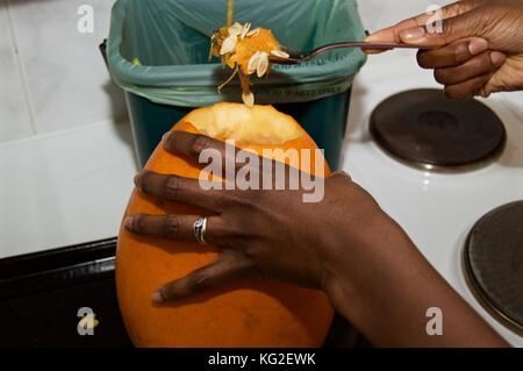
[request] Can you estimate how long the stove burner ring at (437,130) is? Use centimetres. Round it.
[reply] 16
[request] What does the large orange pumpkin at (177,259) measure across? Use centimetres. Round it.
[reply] 20
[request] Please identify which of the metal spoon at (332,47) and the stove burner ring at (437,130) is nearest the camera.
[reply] metal spoon
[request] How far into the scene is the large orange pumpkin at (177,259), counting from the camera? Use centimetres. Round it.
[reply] 81
